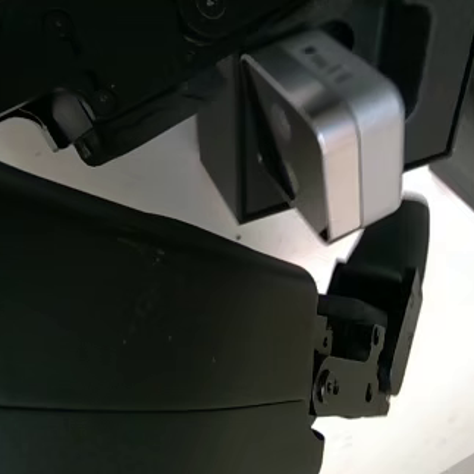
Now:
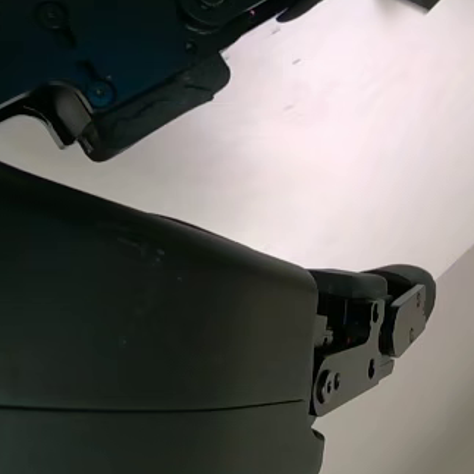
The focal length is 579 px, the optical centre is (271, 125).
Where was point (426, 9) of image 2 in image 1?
out of view
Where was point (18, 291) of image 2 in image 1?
on the gripper
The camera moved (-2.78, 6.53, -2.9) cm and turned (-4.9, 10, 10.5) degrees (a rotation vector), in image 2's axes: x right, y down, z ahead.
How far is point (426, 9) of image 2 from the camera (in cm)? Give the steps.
Same point in image 1: out of view, so can't triangulate
Depth by eye ≈ 30.6 cm
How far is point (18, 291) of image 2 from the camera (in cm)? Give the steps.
Same point in image 1: it moves with the camera, so can't triangulate
Depth by eye ≈ 5.6 cm
